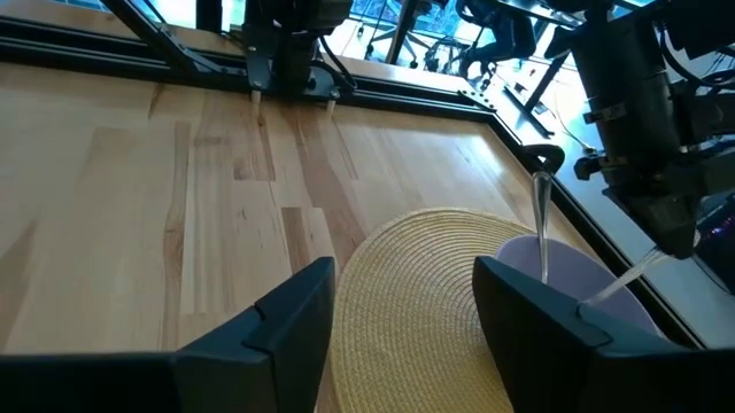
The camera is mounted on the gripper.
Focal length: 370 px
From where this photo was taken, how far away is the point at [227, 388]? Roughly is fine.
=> ~2 inches
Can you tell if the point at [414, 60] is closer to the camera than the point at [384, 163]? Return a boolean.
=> false
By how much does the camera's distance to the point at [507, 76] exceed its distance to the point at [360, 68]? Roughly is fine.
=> ~111 inches
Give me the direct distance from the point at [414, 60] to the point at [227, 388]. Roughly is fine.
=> ~122 inches
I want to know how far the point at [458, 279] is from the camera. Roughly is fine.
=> ~15 inches
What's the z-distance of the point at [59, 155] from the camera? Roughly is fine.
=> ~13 inches
